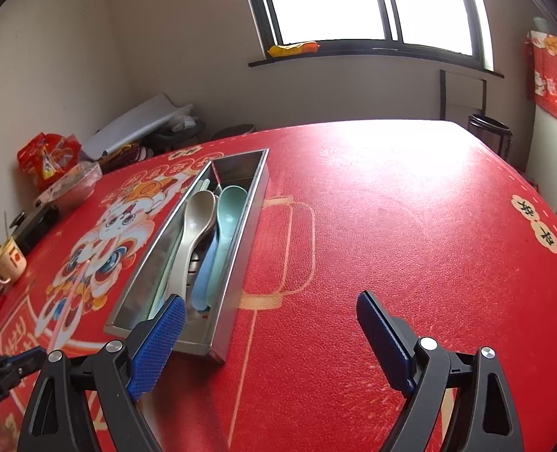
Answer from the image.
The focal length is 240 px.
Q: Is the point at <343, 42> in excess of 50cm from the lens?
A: Yes
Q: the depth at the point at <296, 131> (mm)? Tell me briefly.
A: The point at <296, 131> lies at roughly 492mm from the camera.
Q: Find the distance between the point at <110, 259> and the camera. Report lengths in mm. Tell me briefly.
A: Along the camera's viewing axis, the point at <110, 259> is 267mm out.
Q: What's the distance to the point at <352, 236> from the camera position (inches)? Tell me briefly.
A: From the viewpoint of this photo, the point at <352, 236> is 8.5in away.
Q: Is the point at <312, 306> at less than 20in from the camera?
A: Yes
